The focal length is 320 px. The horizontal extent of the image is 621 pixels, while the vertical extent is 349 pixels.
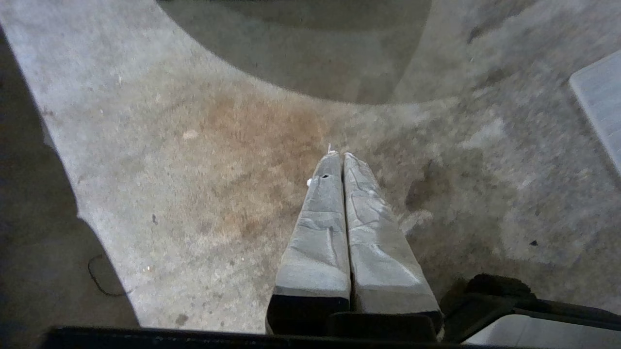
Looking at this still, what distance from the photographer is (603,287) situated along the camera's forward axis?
591 millimetres

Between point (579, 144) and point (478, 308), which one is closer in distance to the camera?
point (478, 308)

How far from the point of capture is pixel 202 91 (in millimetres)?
599

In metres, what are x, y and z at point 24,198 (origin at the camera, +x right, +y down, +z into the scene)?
(-0.540, 0.038, 0.587)

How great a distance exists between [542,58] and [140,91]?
79.0cm

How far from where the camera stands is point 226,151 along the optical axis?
0.592 meters

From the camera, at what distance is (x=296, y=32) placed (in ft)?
2.001

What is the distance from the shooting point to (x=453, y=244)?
591 millimetres

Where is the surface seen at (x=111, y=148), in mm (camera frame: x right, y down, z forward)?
(-377, -59, 589)

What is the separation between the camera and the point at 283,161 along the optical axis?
593 millimetres

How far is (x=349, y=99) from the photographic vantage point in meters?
0.603

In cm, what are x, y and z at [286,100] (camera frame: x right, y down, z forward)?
(-4.7, -15.1, 60.1)

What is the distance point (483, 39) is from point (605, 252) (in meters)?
0.474

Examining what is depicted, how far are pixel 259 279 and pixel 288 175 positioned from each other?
0.656 feet

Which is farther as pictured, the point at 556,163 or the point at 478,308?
the point at 556,163

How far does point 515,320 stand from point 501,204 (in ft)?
1.022

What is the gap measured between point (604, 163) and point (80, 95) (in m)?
1.021

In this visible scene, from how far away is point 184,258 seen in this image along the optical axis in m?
0.578

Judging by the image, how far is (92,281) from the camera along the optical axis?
0.579m

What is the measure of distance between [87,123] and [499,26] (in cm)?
82.7

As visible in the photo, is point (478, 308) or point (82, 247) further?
point (82, 247)
